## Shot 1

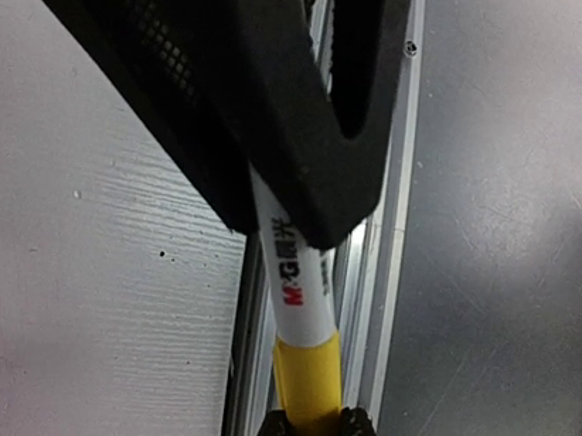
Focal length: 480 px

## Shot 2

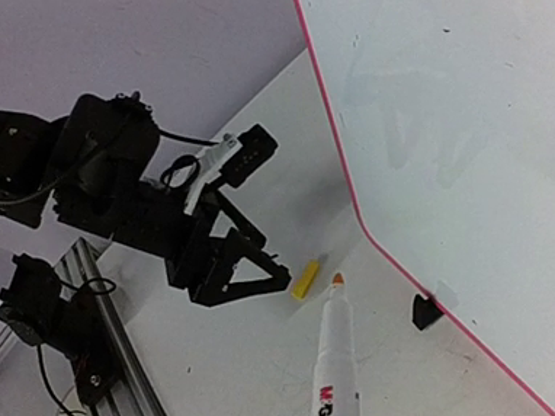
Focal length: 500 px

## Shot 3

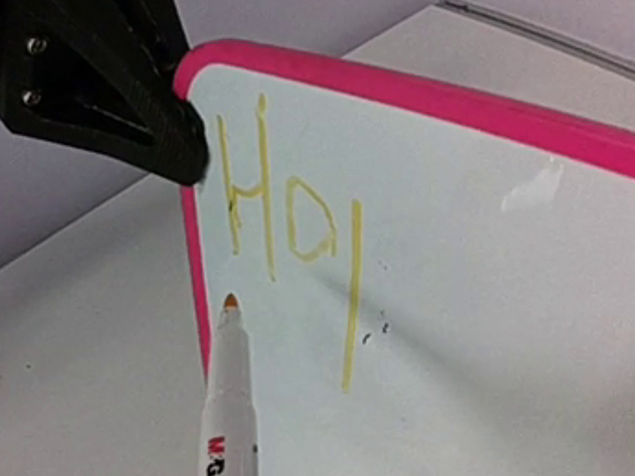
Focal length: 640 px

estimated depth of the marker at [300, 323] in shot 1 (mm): 76
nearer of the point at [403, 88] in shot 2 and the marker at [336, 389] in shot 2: marker at [336, 389] in shot 2
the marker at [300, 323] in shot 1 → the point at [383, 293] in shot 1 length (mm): 227
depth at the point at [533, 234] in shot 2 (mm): 217
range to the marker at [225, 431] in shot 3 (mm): 108
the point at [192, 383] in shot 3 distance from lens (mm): 433
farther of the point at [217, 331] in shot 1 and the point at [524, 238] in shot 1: point at [524, 238] in shot 1
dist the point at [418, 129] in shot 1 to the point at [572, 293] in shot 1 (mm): 246
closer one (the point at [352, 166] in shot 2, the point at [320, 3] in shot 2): point at [320, 3] in shot 2
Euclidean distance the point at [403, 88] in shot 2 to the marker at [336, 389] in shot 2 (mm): 201
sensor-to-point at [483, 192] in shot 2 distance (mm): 242
